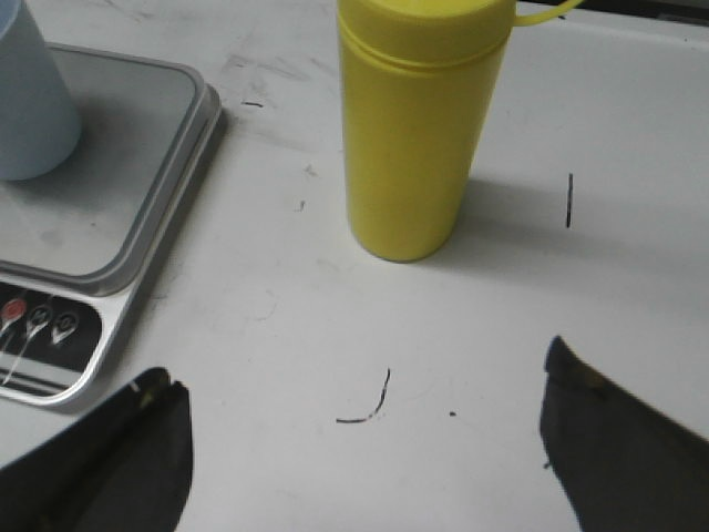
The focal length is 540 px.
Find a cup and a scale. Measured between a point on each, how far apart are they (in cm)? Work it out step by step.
Cup: at (40, 124), depth ≈ 26.6 cm
Scale: at (84, 226), depth ≈ 27.8 cm
Difference in the image plane ≈ 5.1 cm
Depth difference = 27.8 - 26.6 = 1.2 cm
Distance = √(difference in the image plane² + depth difference²) = √(5.1² + 1.2²) = 5.2 cm
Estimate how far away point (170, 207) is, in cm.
30.2
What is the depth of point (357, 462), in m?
0.256
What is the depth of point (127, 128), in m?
0.307
